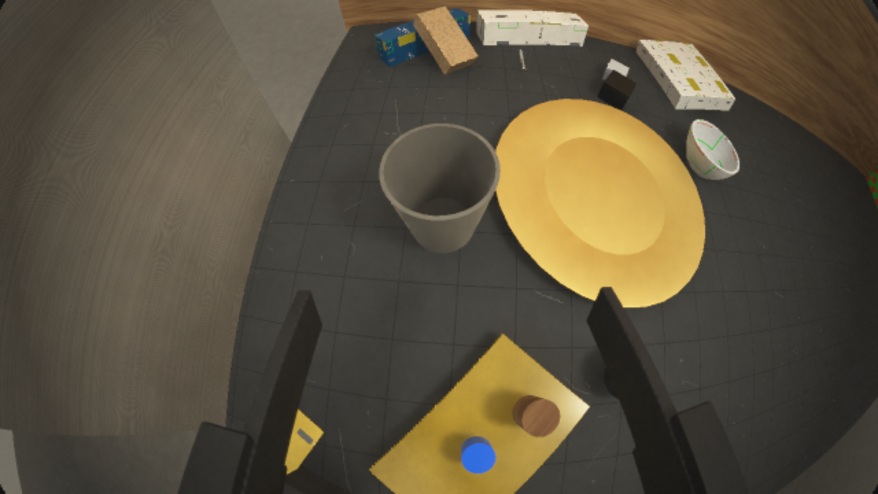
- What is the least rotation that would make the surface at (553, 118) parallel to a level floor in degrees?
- 9 deg
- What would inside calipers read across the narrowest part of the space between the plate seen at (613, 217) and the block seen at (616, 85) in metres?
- 0.018 m
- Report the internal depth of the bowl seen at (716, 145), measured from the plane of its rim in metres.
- 0.040 m
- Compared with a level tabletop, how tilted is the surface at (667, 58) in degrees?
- 11 deg
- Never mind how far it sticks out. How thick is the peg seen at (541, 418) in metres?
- 0.026 m
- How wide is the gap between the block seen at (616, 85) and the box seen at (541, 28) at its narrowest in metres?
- 0.098 m
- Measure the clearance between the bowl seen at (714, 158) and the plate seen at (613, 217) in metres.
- 0.019 m
